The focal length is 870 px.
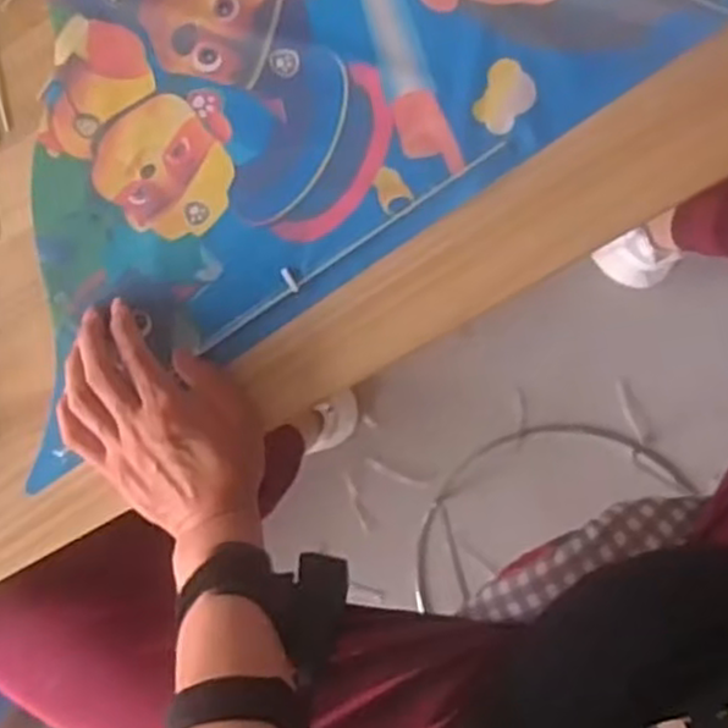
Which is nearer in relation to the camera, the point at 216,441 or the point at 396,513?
the point at 216,441

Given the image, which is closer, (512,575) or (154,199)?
(154,199)

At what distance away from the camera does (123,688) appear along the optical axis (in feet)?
2.027

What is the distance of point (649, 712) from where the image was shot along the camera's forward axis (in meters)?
0.372

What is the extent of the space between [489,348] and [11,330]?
2.182ft

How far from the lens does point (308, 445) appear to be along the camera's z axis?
1002 millimetres

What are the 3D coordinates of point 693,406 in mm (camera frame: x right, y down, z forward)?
(396, 47, 1102)

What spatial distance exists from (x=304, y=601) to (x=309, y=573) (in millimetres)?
17

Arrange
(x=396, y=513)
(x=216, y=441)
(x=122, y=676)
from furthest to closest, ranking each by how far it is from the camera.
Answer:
(x=396, y=513)
(x=122, y=676)
(x=216, y=441)

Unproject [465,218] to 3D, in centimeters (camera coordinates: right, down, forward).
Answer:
(6.7, -9.9, 58.7)

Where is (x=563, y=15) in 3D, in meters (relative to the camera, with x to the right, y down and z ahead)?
(0.132, -0.232, 0.576)

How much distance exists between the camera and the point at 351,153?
0.584m

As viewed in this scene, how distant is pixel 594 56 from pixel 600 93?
24 millimetres

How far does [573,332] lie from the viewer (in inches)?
44.19

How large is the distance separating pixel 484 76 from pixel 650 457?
2.197 ft

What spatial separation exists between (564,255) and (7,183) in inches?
15.30

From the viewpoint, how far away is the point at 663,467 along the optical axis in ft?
3.626

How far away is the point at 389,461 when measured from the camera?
1.128 metres

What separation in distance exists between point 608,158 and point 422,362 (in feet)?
1.873

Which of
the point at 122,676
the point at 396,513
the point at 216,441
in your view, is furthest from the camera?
the point at 396,513

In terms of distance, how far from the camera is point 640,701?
388 millimetres

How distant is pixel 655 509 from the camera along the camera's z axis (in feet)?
2.176
